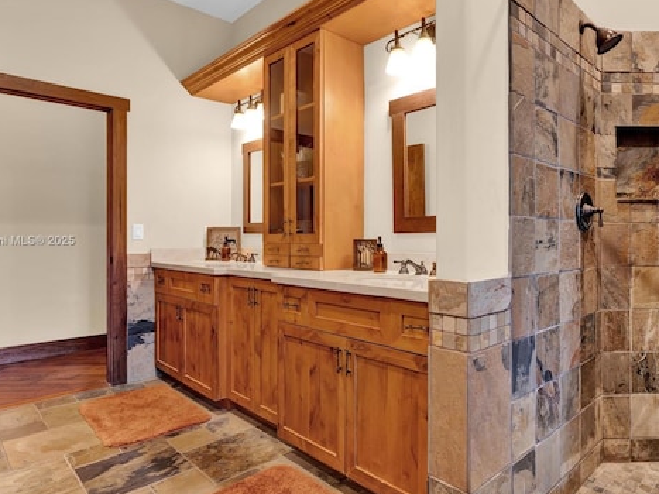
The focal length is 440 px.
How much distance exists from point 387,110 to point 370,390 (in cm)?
164

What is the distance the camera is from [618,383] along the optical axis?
6.89ft

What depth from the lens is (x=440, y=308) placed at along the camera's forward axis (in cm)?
144

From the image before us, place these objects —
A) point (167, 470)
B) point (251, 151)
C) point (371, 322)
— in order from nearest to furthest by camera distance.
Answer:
point (371, 322), point (167, 470), point (251, 151)

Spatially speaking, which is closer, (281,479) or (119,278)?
(281,479)

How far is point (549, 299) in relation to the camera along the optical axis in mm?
1703

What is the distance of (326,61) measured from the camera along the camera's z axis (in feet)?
8.49

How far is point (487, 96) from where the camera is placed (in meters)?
1.42

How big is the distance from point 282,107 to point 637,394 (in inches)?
100

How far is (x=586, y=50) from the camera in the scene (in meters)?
1.93

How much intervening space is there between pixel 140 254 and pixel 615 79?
10.9 ft

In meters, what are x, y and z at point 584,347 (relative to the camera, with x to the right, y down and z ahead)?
(1.17, 0.46, 1.97)

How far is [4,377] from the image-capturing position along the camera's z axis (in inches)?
142

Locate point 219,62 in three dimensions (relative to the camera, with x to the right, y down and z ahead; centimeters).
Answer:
(-81, -136, 326)

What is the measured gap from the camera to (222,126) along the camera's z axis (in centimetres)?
394

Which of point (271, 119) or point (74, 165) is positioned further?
point (74, 165)

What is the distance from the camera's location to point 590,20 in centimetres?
200

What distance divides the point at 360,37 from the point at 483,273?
73.8 inches

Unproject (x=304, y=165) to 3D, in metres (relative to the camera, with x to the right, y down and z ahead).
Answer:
(-0.16, -0.51, 2.78)

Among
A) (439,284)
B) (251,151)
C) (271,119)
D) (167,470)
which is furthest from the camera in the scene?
(251,151)

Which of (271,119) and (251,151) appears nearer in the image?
(271,119)

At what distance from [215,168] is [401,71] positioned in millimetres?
2042

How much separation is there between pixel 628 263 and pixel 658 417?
2.50ft
